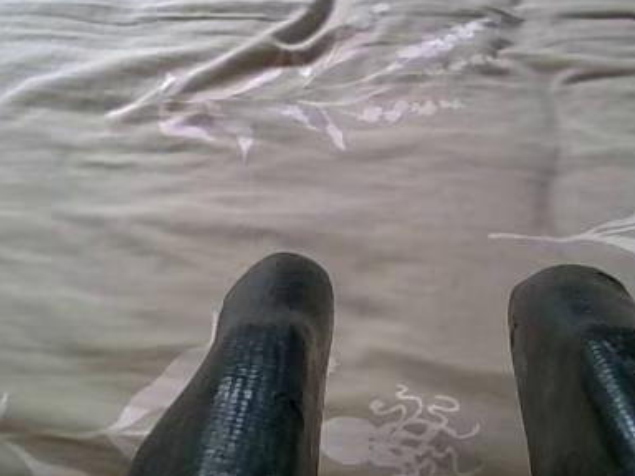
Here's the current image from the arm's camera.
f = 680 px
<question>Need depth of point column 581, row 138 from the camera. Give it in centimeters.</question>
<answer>about 34.9 centimeters</answer>
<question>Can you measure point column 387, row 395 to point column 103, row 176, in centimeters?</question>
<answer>about 19.8 centimeters</answer>
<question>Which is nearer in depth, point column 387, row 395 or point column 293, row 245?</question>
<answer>point column 387, row 395</answer>
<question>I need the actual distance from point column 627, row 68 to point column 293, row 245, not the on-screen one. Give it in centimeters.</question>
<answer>about 22.3 centimeters</answer>
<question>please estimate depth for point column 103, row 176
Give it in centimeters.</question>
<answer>about 36.7 centimeters</answer>
